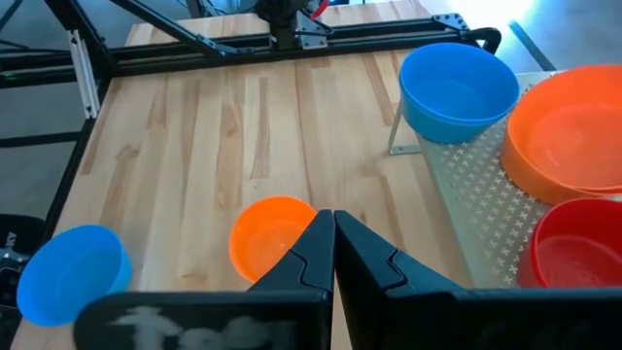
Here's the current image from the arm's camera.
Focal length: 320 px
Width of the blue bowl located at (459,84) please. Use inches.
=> 4.5
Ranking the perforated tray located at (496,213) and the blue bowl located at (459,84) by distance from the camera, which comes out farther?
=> blue bowl
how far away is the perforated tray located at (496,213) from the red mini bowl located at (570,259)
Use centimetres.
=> 6.5
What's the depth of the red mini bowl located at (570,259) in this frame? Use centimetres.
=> 26.3
